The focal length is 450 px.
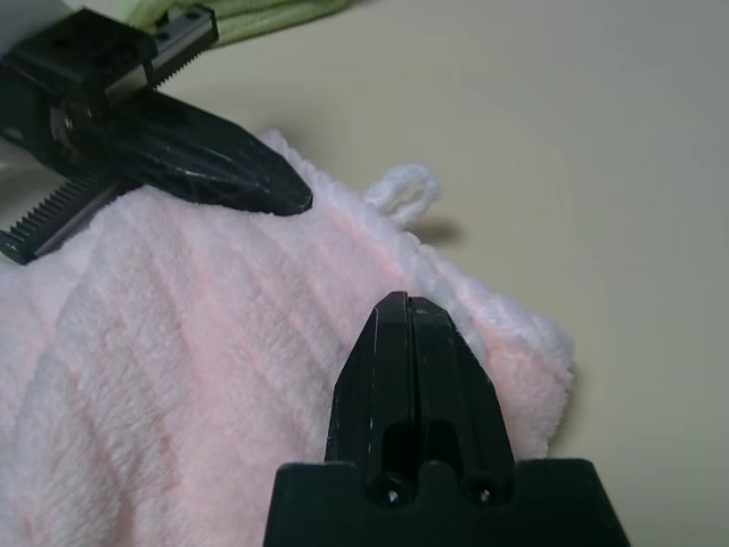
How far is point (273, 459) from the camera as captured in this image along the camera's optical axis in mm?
108

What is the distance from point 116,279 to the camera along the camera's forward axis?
12.9 cm

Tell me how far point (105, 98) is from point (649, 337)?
0.199 meters

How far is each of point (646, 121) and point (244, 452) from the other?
0.741 ft

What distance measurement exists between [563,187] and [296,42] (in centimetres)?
22.7

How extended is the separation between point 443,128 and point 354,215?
0.094 meters

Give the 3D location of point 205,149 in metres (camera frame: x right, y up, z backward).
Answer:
(-0.058, 0.048, -0.171)

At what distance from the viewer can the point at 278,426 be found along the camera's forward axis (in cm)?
11.3

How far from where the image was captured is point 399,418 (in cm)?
8.0

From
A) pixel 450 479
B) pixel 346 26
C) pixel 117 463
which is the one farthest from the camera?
pixel 346 26

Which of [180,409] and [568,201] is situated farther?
[568,201]

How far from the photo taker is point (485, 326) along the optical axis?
0.127 metres

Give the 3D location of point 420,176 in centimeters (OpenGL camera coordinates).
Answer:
(2.4, 3.8, -16.9)

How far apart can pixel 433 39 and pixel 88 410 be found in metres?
0.292

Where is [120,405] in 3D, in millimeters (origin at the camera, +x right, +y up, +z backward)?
(-57, -31, -108)

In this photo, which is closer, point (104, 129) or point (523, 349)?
point (523, 349)

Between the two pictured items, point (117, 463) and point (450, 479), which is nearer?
point (450, 479)

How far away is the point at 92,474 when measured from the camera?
0.099 metres

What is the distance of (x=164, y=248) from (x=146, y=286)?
1.7 cm

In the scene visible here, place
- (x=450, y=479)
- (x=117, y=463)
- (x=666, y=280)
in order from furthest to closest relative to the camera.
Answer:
(x=666, y=280) > (x=117, y=463) > (x=450, y=479)

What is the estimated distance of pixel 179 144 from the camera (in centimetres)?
17.1

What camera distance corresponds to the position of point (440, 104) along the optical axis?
0.782 feet

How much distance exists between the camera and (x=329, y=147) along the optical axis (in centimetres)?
21.9
